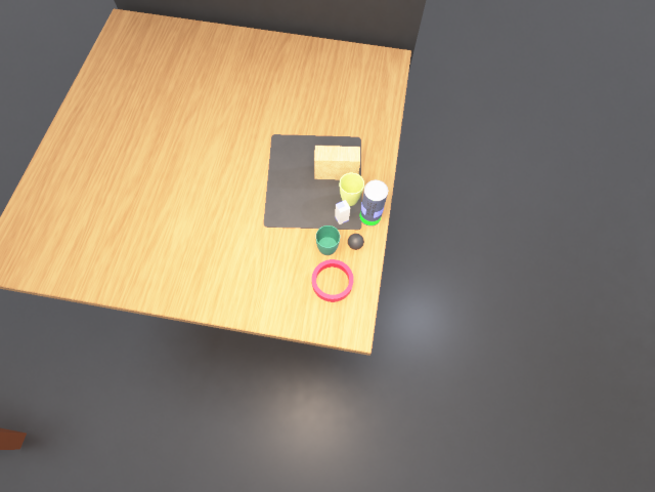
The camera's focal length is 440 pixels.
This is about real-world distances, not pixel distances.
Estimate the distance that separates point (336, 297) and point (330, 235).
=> 0.16 m
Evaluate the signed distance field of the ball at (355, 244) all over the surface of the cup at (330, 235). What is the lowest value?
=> 0.02 m
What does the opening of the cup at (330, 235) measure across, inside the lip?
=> 0.05 m
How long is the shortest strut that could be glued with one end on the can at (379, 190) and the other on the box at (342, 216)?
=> 0.03 m
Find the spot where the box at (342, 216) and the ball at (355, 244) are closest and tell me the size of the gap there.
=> 0.04 m
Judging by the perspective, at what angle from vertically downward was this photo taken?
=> 24°
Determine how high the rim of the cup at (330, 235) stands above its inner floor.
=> 0.05 m
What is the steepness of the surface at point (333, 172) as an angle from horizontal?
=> 90°
